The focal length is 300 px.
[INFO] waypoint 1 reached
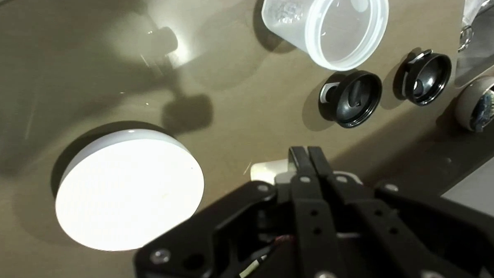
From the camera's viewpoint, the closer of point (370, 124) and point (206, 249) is point (206, 249).
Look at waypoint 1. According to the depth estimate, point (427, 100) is 23.3 inches from the camera.
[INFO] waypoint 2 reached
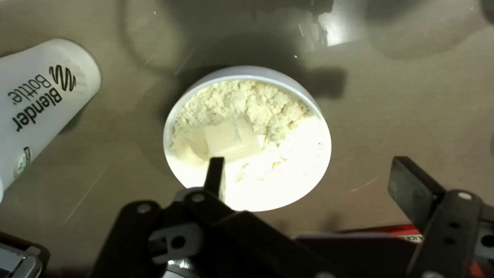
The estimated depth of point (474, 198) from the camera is 4.4 inches.
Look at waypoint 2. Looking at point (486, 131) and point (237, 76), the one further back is point (486, 131).
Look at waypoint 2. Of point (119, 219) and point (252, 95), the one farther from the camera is point (252, 95).
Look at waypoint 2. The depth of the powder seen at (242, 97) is 10.9 inches.
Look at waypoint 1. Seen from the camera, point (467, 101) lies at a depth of 28.7 inches.
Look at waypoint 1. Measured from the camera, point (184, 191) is 15.5 inches away.
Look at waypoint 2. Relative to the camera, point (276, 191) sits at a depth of 12.9 inches.
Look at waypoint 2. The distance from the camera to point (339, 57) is 12.2 inches.
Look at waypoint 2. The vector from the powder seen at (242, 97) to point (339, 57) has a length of 4.4 inches.
